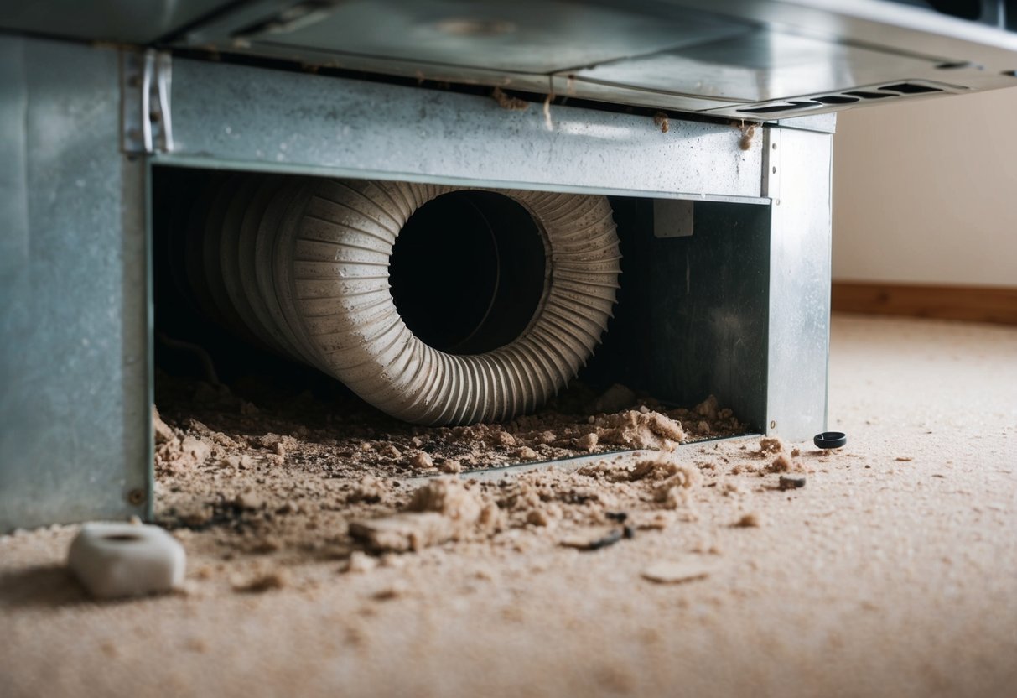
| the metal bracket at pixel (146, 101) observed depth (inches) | 22 |
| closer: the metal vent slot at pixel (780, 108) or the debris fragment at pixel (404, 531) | debris fragment |
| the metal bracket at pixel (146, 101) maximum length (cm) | 4 |
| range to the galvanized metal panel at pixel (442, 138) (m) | 0.62 |
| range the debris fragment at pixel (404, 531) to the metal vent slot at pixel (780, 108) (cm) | 28 |
